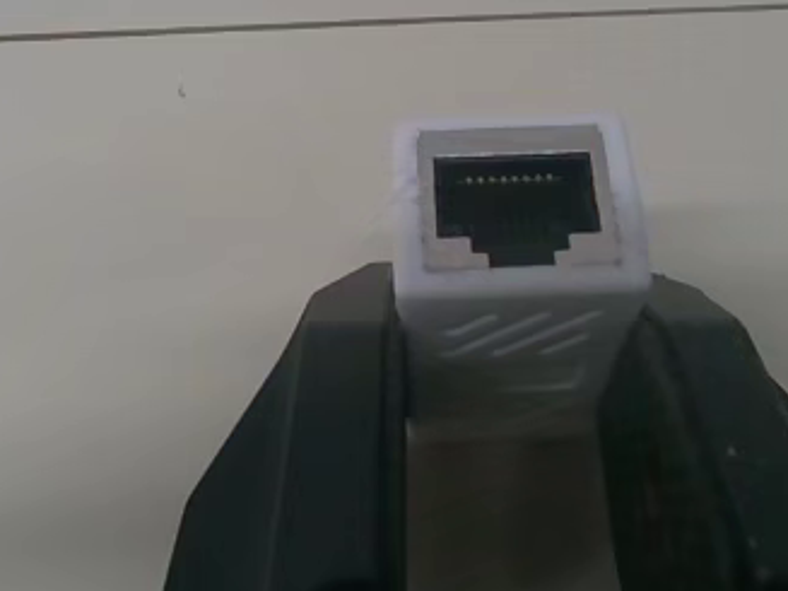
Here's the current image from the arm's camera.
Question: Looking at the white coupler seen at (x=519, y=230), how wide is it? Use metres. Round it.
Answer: 0.02m

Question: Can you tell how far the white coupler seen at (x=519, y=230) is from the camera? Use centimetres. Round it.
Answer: 8cm

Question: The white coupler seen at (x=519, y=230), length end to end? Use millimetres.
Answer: 30mm

